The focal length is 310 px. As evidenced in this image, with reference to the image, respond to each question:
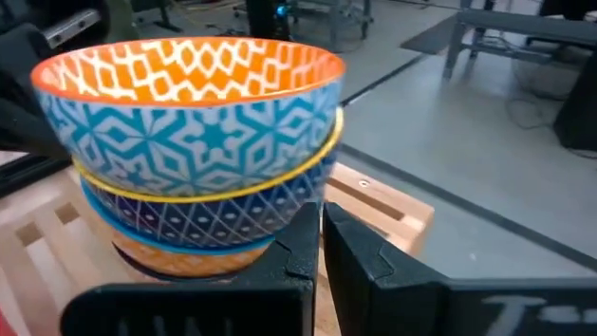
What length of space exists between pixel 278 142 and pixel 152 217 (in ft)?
0.167

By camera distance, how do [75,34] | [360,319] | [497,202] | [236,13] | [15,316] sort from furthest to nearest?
[236,13]
[497,202]
[75,34]
[15,316]
[360,319]

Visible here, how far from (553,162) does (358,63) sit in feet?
5.843

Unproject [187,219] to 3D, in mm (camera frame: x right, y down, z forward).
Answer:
(-38, 18, 105)

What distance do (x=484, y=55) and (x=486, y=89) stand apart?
68.5 cm

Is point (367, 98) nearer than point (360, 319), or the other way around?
point (360, 319)

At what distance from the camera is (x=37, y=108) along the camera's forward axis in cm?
17.5

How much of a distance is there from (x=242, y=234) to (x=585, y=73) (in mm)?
2435

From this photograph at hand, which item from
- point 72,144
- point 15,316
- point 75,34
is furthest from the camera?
point 75,34

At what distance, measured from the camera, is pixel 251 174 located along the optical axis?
0.100m

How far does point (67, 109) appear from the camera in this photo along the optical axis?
89 millimetres

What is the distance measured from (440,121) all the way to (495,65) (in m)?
1.151

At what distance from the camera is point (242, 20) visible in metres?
4.225

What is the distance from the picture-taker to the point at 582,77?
1803 mm

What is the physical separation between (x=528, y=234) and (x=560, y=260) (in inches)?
5.72

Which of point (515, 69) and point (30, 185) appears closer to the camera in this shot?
point (30, 185)

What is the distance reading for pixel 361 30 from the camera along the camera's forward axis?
358.6cm

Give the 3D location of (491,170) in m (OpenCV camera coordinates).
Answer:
(1.076, 0.014, 1.729)

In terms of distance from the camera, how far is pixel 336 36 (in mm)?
3270

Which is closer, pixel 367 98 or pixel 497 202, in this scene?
pixel 497 202

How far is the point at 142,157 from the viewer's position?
3.53 inches

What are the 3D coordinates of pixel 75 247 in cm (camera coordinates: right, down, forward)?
(-16.3, 5.8, 22.4)

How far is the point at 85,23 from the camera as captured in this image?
0.706 feet
